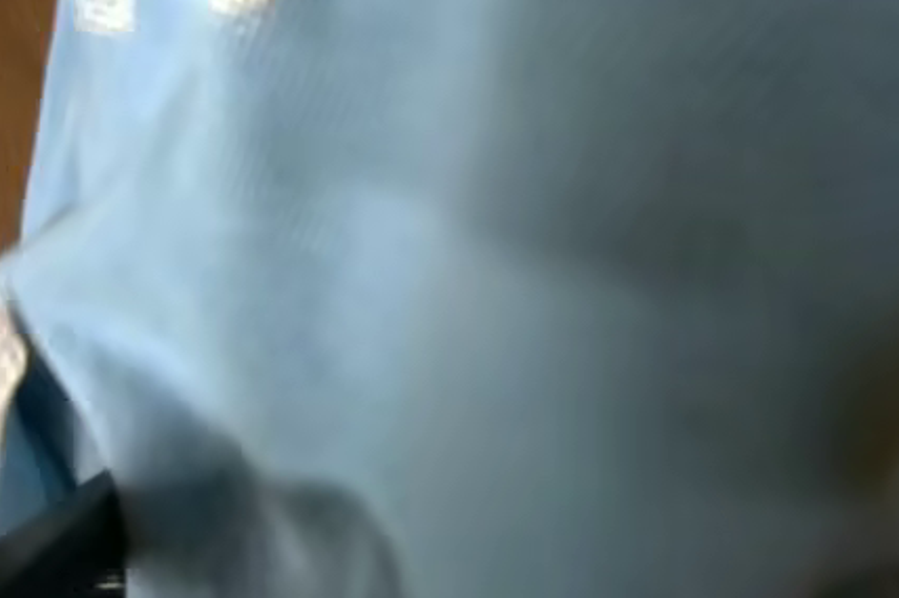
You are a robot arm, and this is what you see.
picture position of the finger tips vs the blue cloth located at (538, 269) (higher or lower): Lower.
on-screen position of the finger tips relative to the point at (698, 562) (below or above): Above.
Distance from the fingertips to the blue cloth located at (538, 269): 0.04 m.
